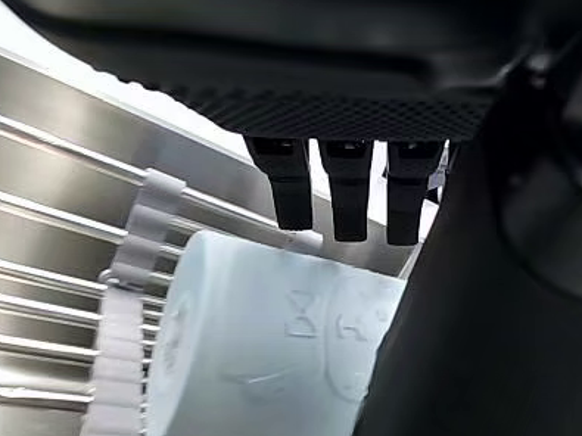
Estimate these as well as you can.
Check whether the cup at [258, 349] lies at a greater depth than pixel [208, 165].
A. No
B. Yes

A.

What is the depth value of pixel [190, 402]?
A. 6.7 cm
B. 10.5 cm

B.

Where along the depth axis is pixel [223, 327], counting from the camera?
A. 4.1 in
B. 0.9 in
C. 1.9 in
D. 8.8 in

A.

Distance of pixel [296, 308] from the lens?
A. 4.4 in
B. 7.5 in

A.

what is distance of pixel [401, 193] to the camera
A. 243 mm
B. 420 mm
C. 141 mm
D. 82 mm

C.

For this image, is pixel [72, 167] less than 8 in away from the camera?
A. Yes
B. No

B.

